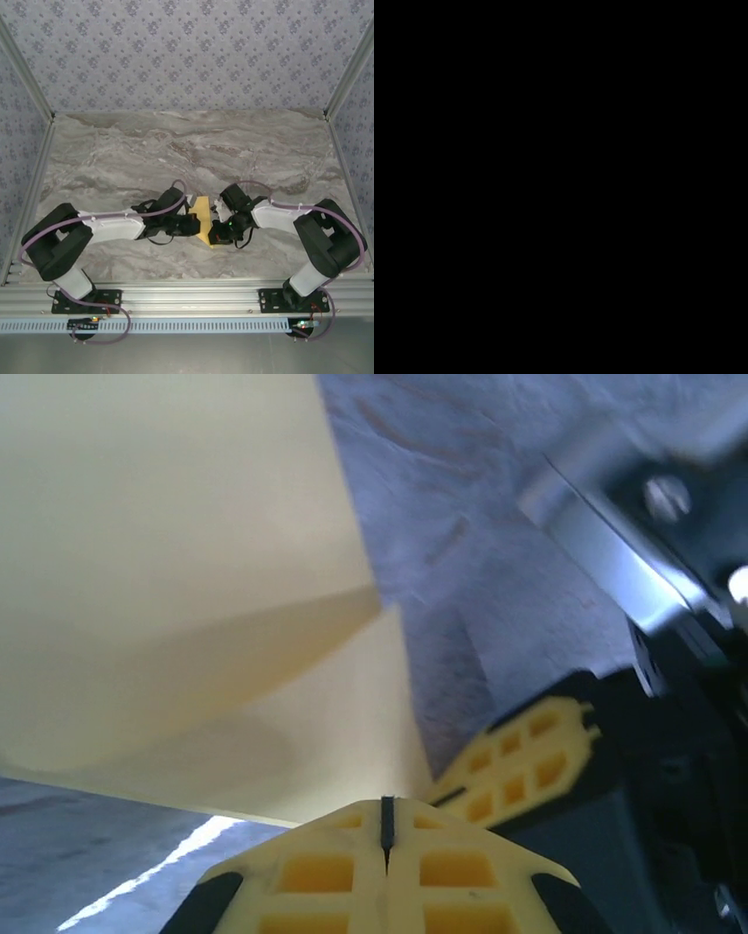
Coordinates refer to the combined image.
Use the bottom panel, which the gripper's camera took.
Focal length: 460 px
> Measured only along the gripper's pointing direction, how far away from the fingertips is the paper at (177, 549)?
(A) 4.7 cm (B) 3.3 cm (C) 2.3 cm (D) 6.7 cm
(B)
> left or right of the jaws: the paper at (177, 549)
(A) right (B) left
(B)
